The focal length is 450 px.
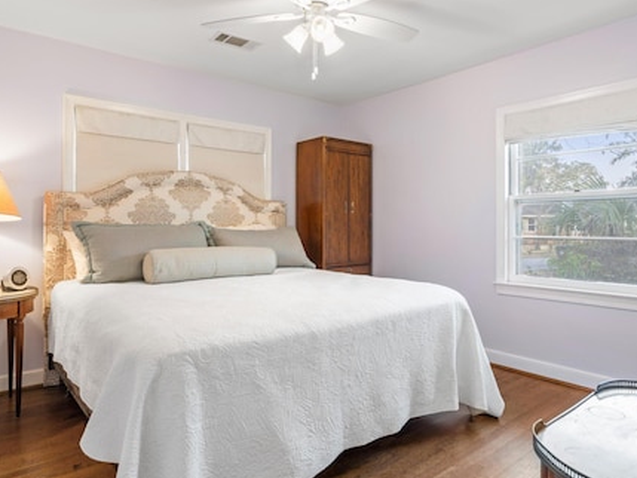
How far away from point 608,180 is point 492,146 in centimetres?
88

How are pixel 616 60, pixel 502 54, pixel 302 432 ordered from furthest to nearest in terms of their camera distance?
1. pixel 502 54
2. pixel 616 60
3. pixel 302 432

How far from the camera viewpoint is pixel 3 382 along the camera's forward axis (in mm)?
3072

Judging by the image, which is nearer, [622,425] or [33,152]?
[622,425]

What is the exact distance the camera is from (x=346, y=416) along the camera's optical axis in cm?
196

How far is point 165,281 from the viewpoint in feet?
9.15

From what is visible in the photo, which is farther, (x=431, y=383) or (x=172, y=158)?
(x=172, y=158)

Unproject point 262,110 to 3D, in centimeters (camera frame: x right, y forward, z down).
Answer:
(-55, 433, -125)

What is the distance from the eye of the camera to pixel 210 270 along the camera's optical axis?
2961mm

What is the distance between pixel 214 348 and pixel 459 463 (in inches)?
53.3

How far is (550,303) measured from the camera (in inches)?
129

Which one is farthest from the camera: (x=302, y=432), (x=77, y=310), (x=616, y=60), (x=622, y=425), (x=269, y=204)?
(x=269, y=204)

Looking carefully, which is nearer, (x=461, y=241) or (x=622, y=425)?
(x=622, y=425)

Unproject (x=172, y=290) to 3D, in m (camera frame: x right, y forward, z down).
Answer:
(-0.81, 2.51, 0.29)

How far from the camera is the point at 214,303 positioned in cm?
212

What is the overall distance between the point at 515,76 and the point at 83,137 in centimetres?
333

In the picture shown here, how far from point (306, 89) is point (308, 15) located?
198 centimetres

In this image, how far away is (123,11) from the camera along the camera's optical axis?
9.24 feet

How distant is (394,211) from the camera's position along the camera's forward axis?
175 inches

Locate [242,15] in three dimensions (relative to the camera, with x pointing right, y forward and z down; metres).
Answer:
(-0.49, 2.91, -1.46)

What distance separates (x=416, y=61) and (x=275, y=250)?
6.27ft

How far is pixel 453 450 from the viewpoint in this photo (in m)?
2.25

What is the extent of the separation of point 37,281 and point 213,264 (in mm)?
1291
